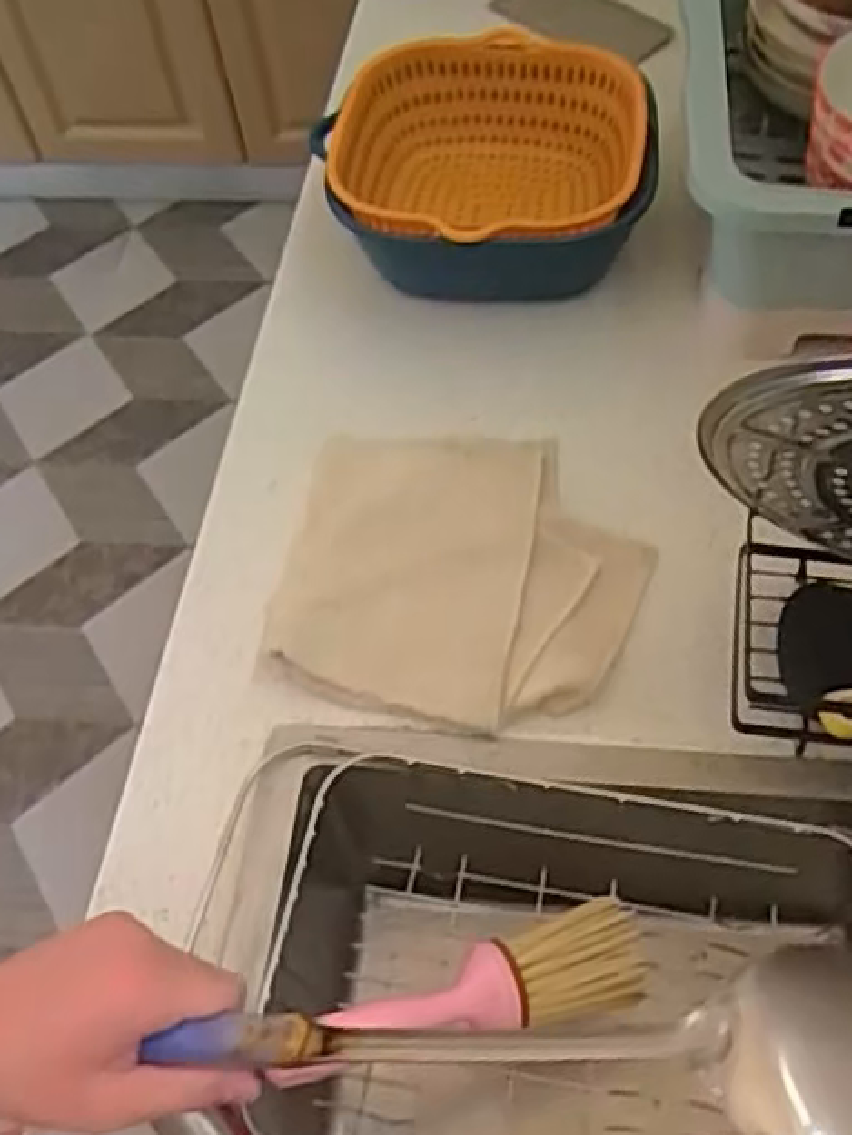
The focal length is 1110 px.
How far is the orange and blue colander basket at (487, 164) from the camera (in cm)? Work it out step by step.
Opposite edges: (313, 153), (659, 153)
True size ≈ 27.5 cm
Size in the image = 659 - 313 = 346 px
Distance = focal length * true size / size in the image = 1110 * 27.5 / 346 = 88.2 cm
